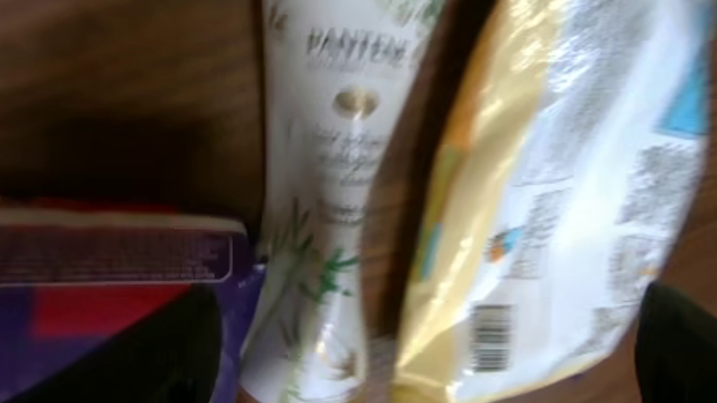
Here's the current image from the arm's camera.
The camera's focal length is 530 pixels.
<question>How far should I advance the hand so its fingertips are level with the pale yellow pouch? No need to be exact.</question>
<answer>101 mm</answer>
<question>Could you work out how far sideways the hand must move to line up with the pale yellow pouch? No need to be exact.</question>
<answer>right by 56 mm</answer>
